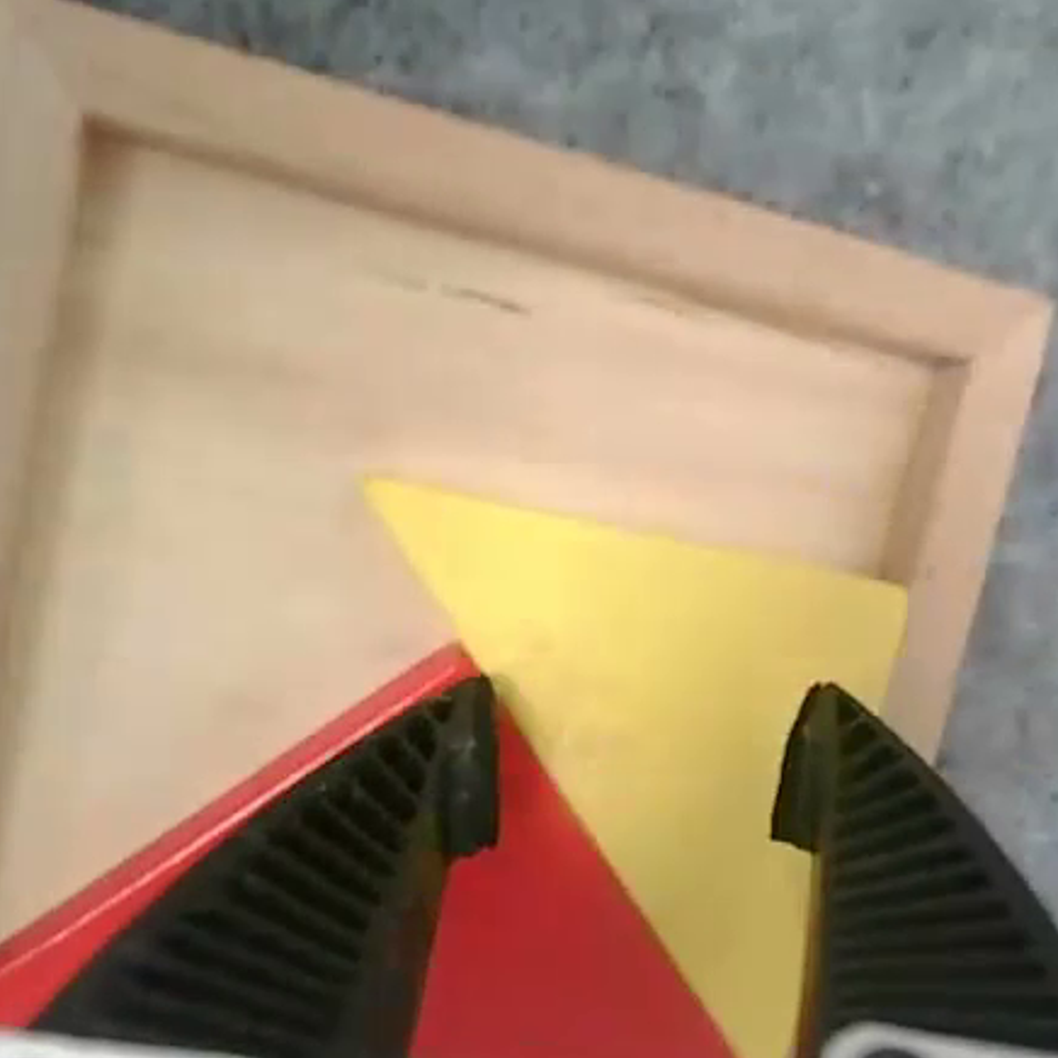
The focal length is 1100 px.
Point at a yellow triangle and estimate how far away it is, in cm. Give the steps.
Position in the image: (651, 663)
Edge pixels: (563, 792), (882, 584)
Apparent size = √((882 − 563)² + (792 − 584)²) = 381 px
Physical size ≈ 5.1 cm
Distance from the camera = focal length × physical size / apparent size = 1100 × 5.1 / 381 = 14.7 cm
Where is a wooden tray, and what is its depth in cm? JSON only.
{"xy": [236, 285], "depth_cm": 12.8}
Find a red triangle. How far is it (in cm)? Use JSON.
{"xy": [554, 979], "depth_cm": 14.6}
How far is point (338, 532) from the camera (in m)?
0.134
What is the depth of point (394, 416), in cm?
13.4
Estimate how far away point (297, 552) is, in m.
0.133
